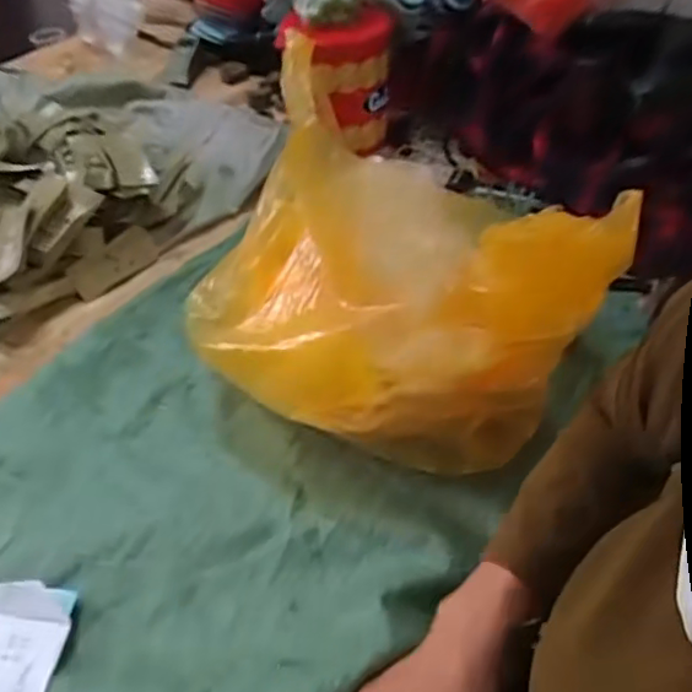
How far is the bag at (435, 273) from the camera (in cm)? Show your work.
Edge pixels: (282, 89), (634, 254)
Real size ~ 30.1 cm
Apparent size = sqrt((634 - 282)**2 + (254 - 89)**2) = 389 px
Focal length ~ 700 px
Distance from the camera = focal length * real size / apparent size = 700 * 30.1 / 389 = 54.2 cm
